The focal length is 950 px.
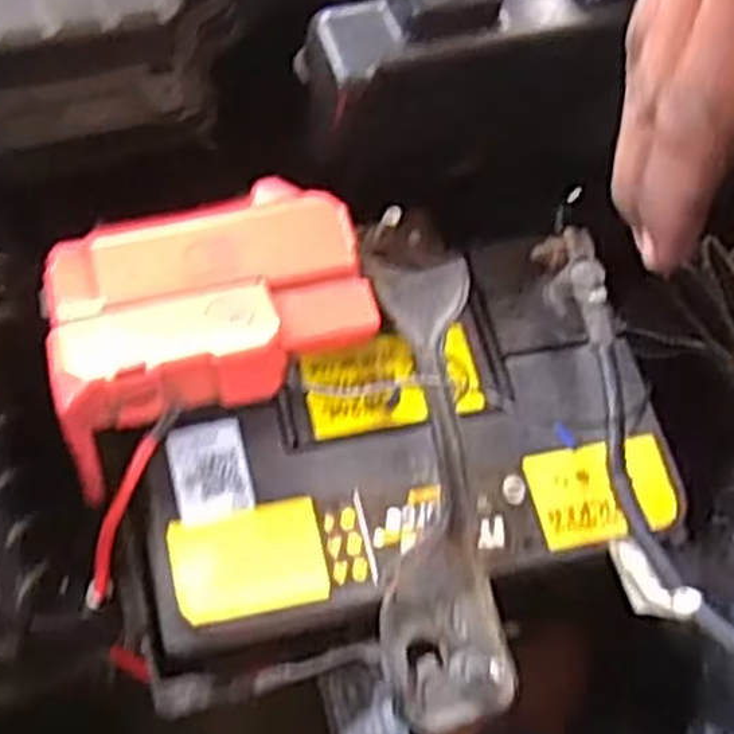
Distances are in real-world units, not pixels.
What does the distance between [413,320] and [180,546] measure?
11.7cm

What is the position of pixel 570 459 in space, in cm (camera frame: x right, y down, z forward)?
(7.0, 3.1, 37.2)

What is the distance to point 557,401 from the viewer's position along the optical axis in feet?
1.242

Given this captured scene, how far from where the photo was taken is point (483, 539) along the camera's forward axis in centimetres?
35.7

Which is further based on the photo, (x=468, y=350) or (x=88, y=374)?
(x=468, y=350)

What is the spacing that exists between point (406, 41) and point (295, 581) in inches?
7.46

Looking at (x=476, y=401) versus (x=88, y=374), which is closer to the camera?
(x=88, y=374)

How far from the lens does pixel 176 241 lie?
33.3 centimetres

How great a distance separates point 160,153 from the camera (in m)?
0.402

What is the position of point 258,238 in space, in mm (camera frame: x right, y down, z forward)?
(-39, -46, 340)

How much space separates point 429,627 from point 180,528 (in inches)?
3.52

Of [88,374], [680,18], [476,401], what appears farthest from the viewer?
[476,401]

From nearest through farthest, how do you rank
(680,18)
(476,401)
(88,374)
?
(680,18) → (88,374) → (476,401)

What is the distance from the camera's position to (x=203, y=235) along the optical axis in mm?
335

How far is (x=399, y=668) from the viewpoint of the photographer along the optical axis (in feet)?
1.130

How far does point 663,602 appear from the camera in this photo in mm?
340

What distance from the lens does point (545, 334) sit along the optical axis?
1.256ft

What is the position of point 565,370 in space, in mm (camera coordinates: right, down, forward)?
(72, -1, 383)

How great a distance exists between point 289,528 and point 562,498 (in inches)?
3.88

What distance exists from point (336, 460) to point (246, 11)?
203mm

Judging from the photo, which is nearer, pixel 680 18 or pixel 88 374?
pixel 680 18

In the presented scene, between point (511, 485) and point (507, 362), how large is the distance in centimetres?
4.6

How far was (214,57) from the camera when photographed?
0.394 meters
